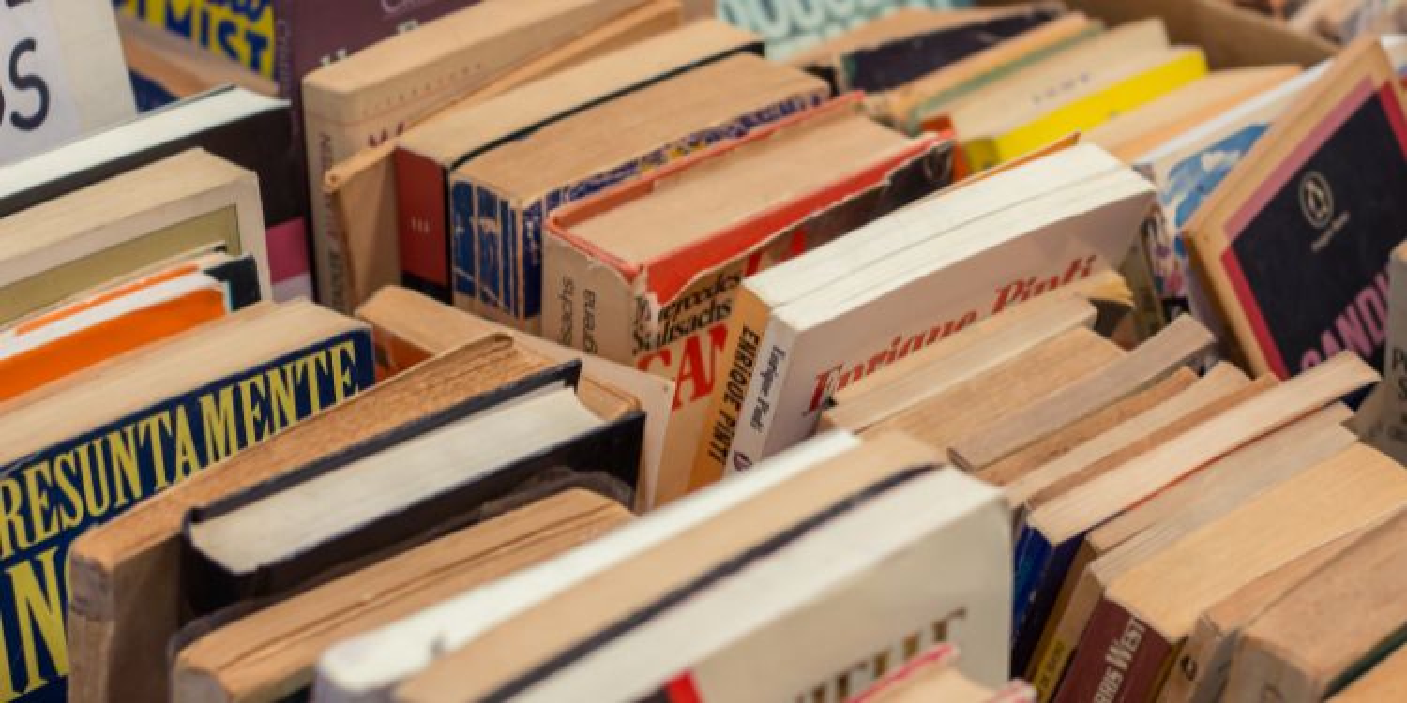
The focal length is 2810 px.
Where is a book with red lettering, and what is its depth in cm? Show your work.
Position in the image: (908, 293)
Endpoints: (702, 428), (1130, 169)
Size in pixels = √((1130 − 702)² + (428 − 169)²) = 500 px
Physical size ≈ 13.8 cm
Depth = focal length × physical size ÷ size in pixels = 2810 × 13.8 ÷ 500 = 77.6 cm
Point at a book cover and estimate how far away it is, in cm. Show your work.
Position in the image: (522, 224)
Endpoints: (454, 276), (822, 89)
Size in pixels = √((822 − 454)² + (276 − 89)²) = 413 px
Physical size ≈ 12.0 cm
Depth = focal length × physical size ÷ size in pixels = 2810 × 12.0 ÷ 413 = 81.6 cm
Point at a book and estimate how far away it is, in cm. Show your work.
Position in the image: (396, 501)
Endpoints: (182, 568), (633, 407)
Size in pixels = √((633 − 182)² + (568 − 407)²) = 479 px
Physical size ≈ 11.7 cm
Depth = focal length × physical size ÷ size in pixels = 2810 × 11.7 ÷ 479 = 68.6 cm
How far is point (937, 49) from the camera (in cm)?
101.0
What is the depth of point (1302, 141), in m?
0.89
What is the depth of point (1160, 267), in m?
0.87
